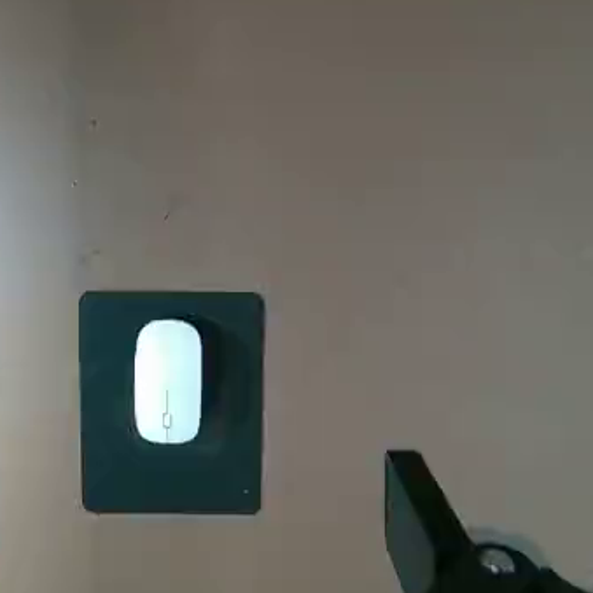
Prompt: Depth of the white mouse at x=168, y=345 from the viewer?
Response: about 572 millimeters

Prompt: Would you mind estimating how wide the white mouse at x=168, y=345 is?
Response: about 57 millimeters

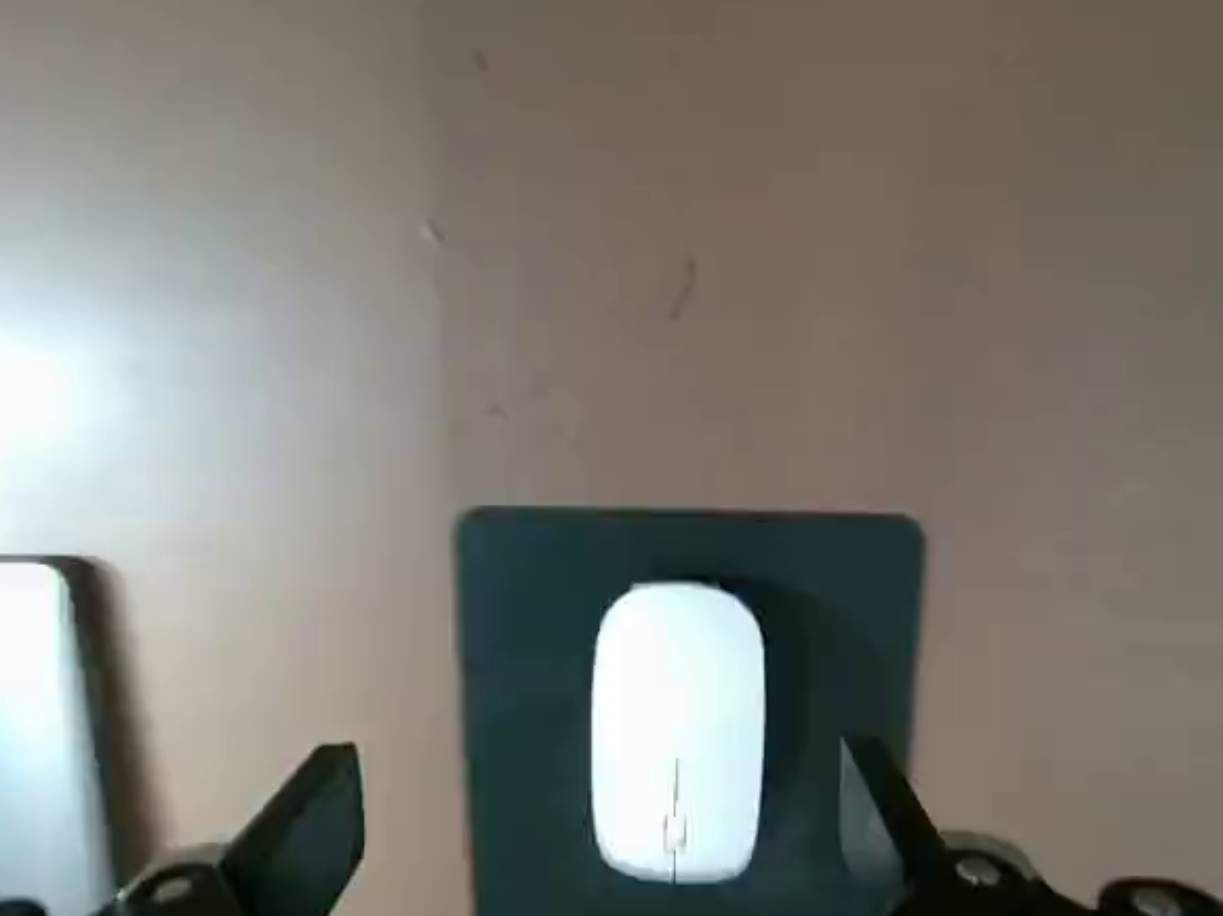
Prompt: Depth of the white mouse from the viewer?
Response: about 273 millimeters

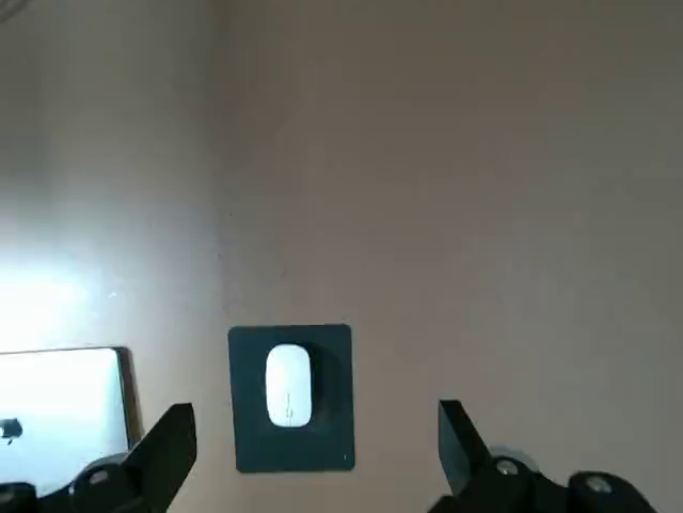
Prompt: Depth of the white mouse from the viewer?
Response: about 522 millimeters

